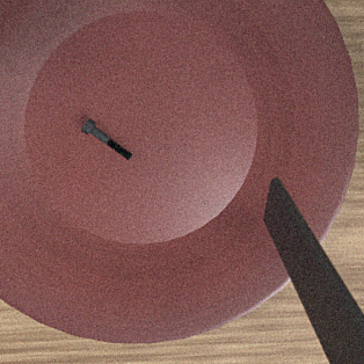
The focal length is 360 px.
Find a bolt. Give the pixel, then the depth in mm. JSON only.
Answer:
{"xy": [105, 138], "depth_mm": 200}

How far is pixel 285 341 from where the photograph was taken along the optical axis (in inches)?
10.31

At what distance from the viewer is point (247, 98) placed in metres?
0.22

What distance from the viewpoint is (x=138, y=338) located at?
21.7 centimetres

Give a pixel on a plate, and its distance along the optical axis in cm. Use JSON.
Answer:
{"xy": [160, 81], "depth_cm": 20.4}

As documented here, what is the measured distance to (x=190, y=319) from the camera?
8.77 inches

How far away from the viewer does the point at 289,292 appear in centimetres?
25.4

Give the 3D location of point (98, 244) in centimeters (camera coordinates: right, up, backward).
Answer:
(-5.0, -3.6, -21.8)

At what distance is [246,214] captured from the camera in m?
0.23

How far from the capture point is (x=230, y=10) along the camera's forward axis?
19.7cm

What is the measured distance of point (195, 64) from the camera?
20.6cm

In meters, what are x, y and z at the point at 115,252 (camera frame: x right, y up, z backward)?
(-0.040, -0.041, -0.221)

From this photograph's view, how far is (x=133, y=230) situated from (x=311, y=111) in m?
0.12

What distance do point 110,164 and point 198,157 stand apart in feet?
0.17
